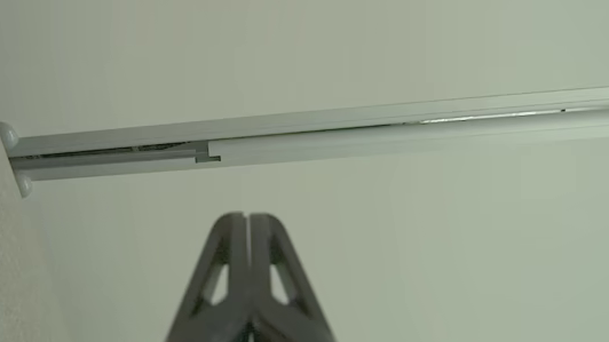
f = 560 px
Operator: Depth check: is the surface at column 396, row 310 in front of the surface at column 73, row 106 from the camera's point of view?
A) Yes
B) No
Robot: B) No
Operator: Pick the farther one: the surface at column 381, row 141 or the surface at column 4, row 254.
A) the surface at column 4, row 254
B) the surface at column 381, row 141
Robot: B) the surface at column 381, row 141
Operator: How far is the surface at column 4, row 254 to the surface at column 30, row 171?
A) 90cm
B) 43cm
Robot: B) 43cm
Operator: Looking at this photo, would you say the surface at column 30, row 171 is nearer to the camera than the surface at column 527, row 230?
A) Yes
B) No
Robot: A) Yes
